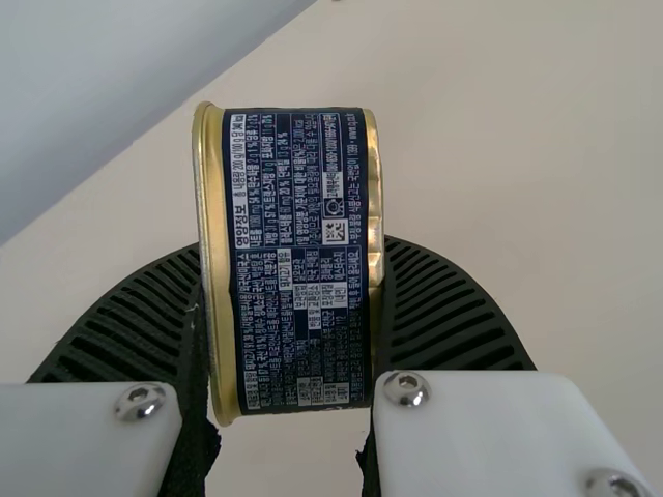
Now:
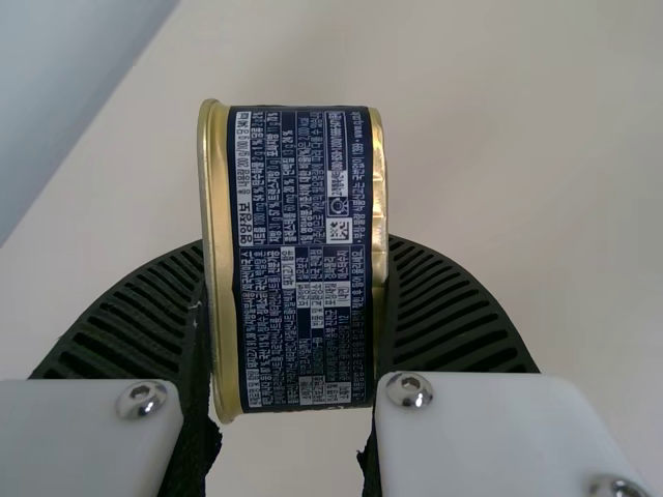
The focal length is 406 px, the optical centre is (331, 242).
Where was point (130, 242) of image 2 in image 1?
[108, 279]
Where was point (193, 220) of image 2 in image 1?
hidden
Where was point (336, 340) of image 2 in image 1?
moved
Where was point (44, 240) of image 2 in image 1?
[17, 256]
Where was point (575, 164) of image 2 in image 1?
[609, 299]
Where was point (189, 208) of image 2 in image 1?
hidden
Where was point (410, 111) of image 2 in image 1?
[438, 206]
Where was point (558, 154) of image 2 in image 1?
[592, 285]
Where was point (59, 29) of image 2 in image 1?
[103, 55]
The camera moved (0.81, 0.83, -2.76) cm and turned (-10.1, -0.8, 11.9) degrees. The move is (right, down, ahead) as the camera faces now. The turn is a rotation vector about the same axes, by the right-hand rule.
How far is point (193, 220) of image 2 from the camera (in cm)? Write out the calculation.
Same point in image 1: hidden, so can't triangulate
Depth ≈ 33.3 cm
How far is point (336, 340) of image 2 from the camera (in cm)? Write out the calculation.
Same point in image 1: it moved, so can't triangulate
Depth ≈ 10.8 cm
